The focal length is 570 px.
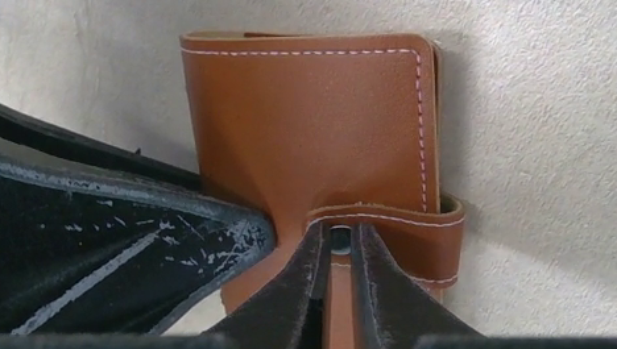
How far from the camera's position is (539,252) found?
0.488 feet

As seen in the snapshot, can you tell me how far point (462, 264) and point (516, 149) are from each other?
0.128 feet

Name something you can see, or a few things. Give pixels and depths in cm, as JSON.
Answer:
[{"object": "card holder", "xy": [305, 127], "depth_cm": 14.8}]

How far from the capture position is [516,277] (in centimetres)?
15.5

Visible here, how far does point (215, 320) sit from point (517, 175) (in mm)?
135

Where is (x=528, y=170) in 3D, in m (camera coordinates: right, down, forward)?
(0.056, -0.001, 0.141)

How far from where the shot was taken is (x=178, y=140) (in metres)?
0.197

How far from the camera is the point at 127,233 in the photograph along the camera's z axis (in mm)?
139

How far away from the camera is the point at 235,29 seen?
0.168 m

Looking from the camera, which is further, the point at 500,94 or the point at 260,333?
the point at 500,94

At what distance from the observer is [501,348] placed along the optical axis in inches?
1.29

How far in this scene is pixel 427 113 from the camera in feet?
0.437

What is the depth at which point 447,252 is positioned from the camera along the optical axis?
5.65 inches

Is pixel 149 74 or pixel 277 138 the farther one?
pixel 149 74

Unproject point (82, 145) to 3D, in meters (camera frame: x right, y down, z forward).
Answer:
(-0.062, -0.008, 0.161)

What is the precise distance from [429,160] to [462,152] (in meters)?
0.016

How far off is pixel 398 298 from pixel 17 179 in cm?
7.8

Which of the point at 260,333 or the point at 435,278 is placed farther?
the point at 435,278
